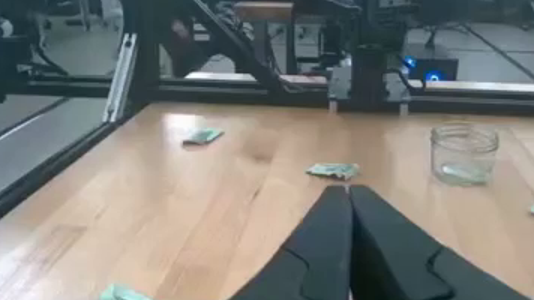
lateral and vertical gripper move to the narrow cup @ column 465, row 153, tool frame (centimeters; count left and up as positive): (-16.2, -14.5)
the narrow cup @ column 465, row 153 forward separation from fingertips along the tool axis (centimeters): 38.0
